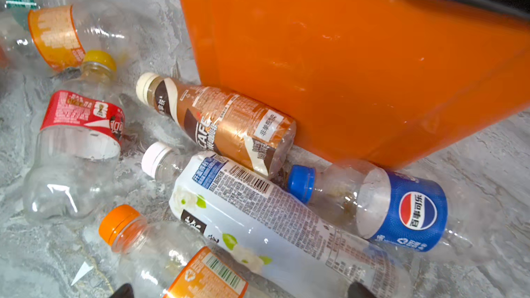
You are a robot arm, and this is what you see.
(1) Is the claw hovering to the left of the orange bin at (392, 69)? Return a boolean.
Solution: True
(2) Which lateral direction should the end effector move to get clear of the blue-labelled bottle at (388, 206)?
Solution: Left.
(3) For the blue-labelled bottle to reach the orange bin at (392, 69), which vertical direction in the image does it need to move?
Solution: Up.
